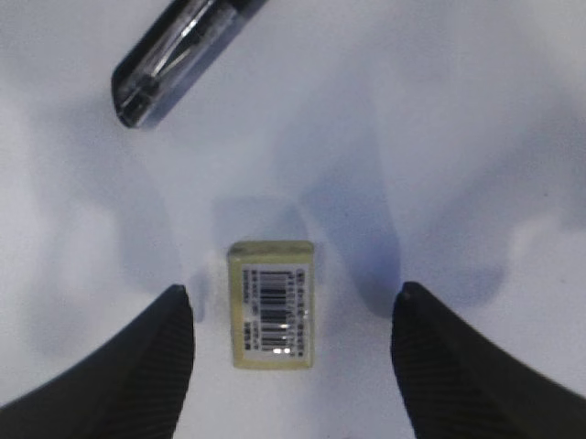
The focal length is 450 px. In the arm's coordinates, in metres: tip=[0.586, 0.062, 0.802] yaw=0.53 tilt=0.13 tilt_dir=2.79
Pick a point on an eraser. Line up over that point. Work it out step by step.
Eraser: pixel (272, 305)
Where the gripper would land: (291, 295)
Error right in the picture: about -0.004 m
Error up in the picture: about 0.001 m
Picture right, in the arm's axes = (cos(yaw), sin(yaw)) = (cos(0.53), sin(0.53)) = (0.863, 0.506)
Picture up, in the arm's axes = (-sin(yaw), cos(yaw)) = (-0.506, 0.863)
Move = error right * picture right + error up * picture up = -0.004 * (0.863, 0.506) + 0.001 * (-0.506, 0.863) = (-0.004, -0.001) m
Target = tip + move = (0.586, 0.062) + (-0.004, -0.001) = (0.582, 0.061) m
Length of the move = sqrt((-0.004)^2 + (-0.001)^2) = 0.004 m
Lined up before the move (within 0.02 m)? 0.004 < 0.02, so yes
